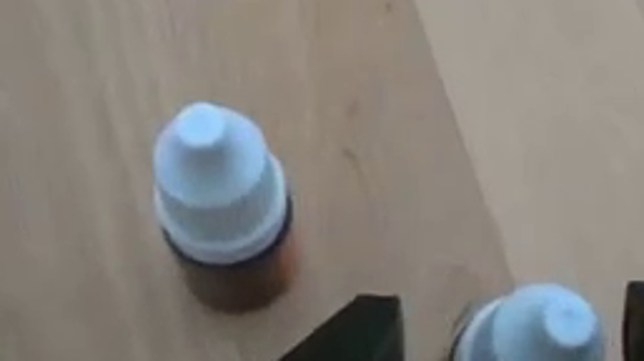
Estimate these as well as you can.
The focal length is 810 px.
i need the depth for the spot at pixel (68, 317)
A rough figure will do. 5 inches
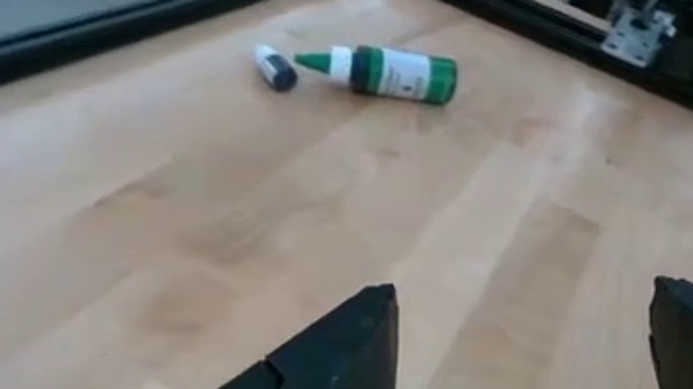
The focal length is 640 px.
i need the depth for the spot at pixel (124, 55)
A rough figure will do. 18 inches
